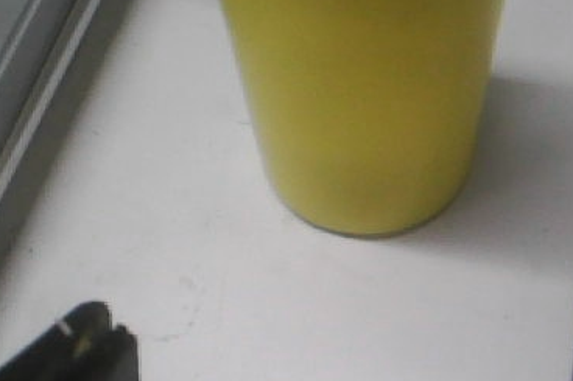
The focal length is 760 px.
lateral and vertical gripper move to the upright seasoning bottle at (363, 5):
Right: 0.2 centimeters, up: 4.6 centimeters.
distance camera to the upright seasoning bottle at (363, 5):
13.6 centimeters.
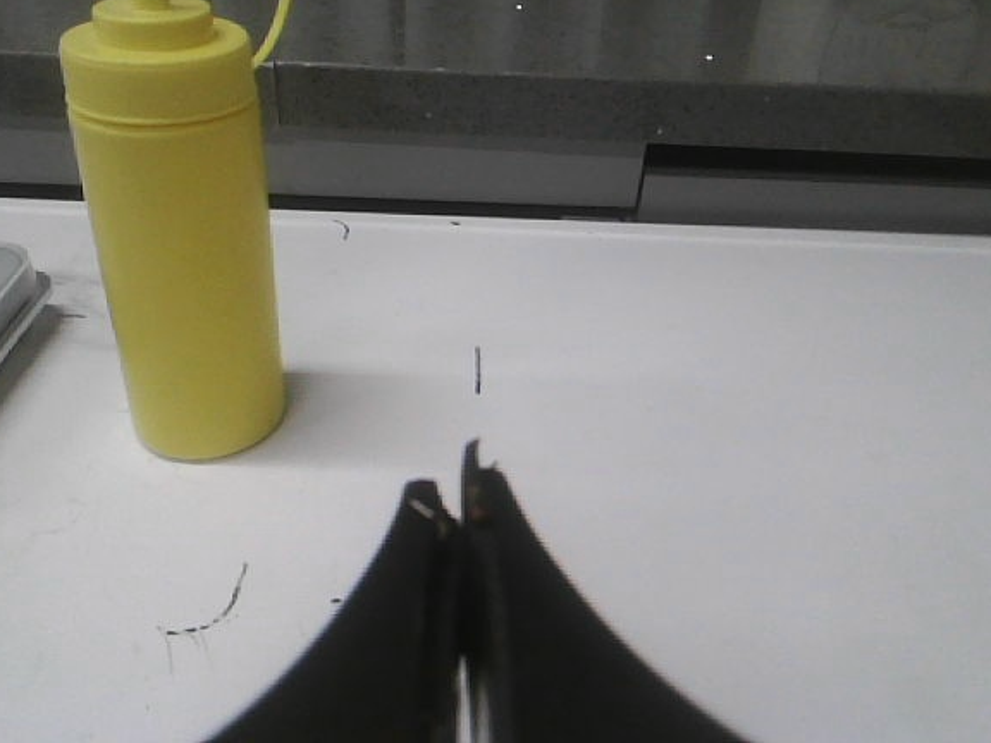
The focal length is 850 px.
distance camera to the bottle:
28.8 centimeters.
